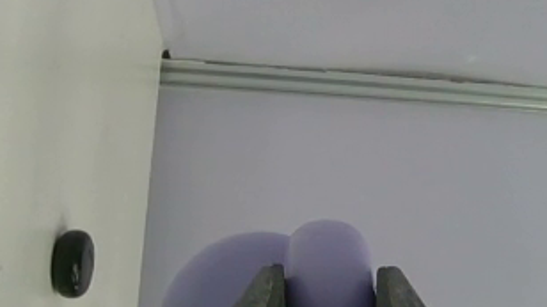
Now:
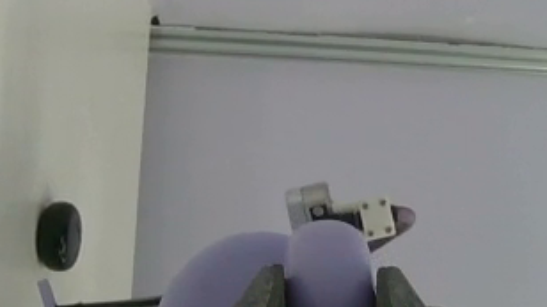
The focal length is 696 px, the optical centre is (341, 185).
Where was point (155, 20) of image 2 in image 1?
[166, 54]
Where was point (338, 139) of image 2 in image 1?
[342, 173]
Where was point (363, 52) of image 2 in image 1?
[368, 88]
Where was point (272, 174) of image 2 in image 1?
[277, 206]
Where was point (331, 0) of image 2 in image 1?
[338, 38]
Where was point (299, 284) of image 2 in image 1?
on the gripper
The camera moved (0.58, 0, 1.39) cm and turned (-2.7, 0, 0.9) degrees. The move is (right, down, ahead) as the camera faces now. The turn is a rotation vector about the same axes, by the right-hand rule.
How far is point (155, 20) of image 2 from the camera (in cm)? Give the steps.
Same point in image 1: (166, 54)
Lens distortion: small
With the camera's turn undone = (166, 54) rotated by (2.7, 0, -0.9) degrees = (162, 23)
Disparity in x = 162 - 155 = 7 px, too small to triangulate
Estimated depth ≈ 97.1 cm
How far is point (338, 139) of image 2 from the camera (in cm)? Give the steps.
Same point in image 1: (342, 173)
Lens distortion: small
With the camera's turn undone = (342, 173) rotated by (2.7, 0, -0.9) degrees = (342, 140)
Disparity in x = 342 - 338 = 4 px, too small to triangulate
Estimated depth ≈ 99.3 cm
